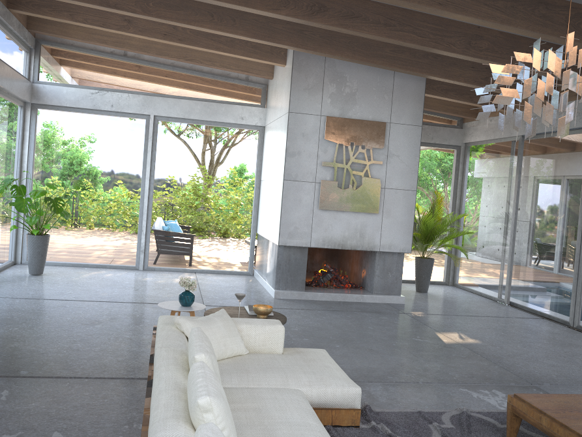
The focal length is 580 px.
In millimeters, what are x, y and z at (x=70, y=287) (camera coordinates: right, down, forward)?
(-3022, 952, 7896)

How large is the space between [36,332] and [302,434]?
363 cm

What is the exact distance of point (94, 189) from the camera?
9238mm

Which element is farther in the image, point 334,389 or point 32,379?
point 32,379

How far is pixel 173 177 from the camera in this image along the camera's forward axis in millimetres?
10057

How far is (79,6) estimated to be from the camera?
801 cm

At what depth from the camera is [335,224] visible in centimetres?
847

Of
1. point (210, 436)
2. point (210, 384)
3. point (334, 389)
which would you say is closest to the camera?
point (210, 436)

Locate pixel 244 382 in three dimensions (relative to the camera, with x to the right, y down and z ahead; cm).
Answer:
(-30, 106, 376)

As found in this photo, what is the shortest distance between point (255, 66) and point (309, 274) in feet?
12.3

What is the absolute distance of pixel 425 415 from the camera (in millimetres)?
4180

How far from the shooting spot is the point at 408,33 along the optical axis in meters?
6.65

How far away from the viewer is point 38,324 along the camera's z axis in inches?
231

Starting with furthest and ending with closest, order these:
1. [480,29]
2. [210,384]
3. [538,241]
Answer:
[538,241] > [480,29] > [210,384]

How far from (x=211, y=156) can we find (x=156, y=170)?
992mm

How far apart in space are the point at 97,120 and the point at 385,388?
7104 mm

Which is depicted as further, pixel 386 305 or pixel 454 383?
pixel 386 305

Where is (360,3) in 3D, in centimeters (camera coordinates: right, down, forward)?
(79, -243, 651)

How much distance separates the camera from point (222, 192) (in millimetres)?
10245

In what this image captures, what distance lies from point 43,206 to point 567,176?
7.85 meters

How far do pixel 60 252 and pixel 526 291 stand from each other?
762 cm

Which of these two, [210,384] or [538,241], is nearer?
[210,384]

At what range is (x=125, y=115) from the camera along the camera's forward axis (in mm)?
9787
